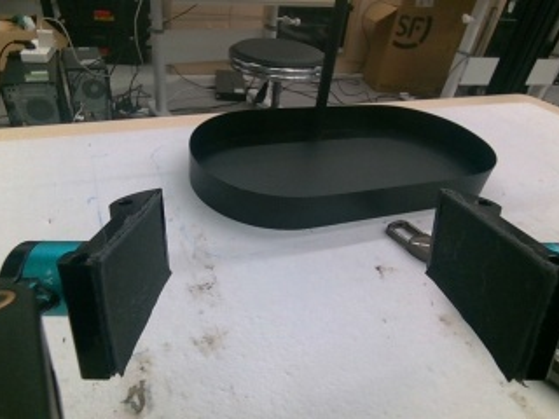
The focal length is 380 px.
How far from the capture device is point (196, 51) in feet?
5.807

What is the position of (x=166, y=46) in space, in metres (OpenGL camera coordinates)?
(-0.510, 0.737, -1.687)

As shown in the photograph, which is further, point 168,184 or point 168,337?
point 168,184

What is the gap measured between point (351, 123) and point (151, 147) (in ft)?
0.726

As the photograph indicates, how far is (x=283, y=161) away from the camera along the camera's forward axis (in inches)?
14.62

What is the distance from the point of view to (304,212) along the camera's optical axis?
0.279 meters

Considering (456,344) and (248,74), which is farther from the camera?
(248,74)

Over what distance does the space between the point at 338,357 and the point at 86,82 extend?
5.126 feet

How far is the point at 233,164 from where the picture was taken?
353 mm

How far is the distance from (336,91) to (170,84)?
1.100 meters

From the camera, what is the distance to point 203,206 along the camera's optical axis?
297 mm

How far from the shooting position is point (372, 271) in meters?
0.261

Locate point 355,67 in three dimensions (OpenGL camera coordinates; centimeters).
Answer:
(57.2, 108.1, -289.3)

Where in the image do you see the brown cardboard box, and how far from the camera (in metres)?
(409, 39), 2.466 metres

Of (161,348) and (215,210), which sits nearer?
(161,348)

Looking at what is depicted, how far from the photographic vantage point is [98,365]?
7.2 cm

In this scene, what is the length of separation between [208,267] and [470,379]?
16.2 cm

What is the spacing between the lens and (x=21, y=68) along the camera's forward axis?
49.19 inches
